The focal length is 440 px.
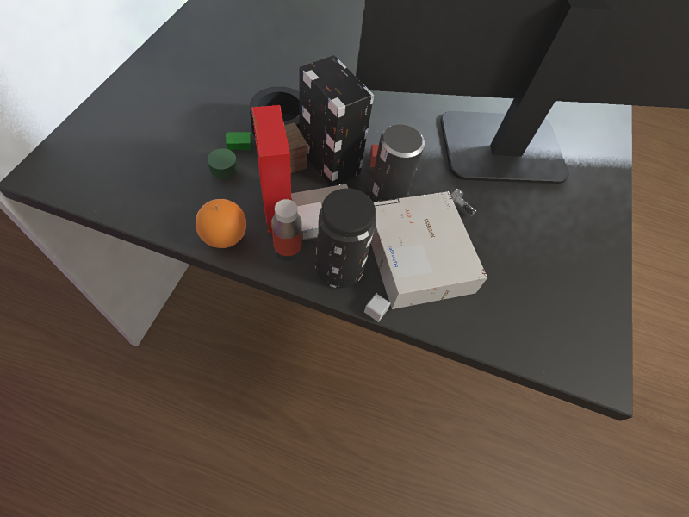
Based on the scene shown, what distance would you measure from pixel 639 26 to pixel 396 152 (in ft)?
1.268

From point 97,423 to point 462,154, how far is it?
3.749ft

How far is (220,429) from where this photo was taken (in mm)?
1192

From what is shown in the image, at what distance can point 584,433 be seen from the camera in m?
1.271

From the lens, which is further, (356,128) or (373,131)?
(373,131)

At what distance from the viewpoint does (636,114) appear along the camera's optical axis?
2.042 m

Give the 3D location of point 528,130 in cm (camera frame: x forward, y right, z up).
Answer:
(74.9, 31.4, 21.9)

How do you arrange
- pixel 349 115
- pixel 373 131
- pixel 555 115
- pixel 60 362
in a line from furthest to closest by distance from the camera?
pixel 60 362
pixel 555 115
pixel 373 131
pixel 349 115

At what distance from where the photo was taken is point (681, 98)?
73.2 centimetres

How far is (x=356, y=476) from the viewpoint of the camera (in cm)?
116.2

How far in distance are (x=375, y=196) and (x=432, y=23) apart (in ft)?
0.856

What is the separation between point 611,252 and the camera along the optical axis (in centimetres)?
72.2

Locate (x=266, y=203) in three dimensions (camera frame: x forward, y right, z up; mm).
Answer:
(619, -110, 77)

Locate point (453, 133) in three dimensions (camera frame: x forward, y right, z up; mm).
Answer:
(818, 203, 232)

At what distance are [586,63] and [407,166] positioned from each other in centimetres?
32.2

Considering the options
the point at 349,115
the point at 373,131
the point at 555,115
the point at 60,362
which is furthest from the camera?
the point at 60,362

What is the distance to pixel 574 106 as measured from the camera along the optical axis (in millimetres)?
906

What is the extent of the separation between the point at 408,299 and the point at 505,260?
190 mm

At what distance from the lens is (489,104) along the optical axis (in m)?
0.886

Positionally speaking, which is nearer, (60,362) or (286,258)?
(286,258)

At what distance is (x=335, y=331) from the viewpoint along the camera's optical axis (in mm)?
1365

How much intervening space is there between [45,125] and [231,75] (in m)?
0.336
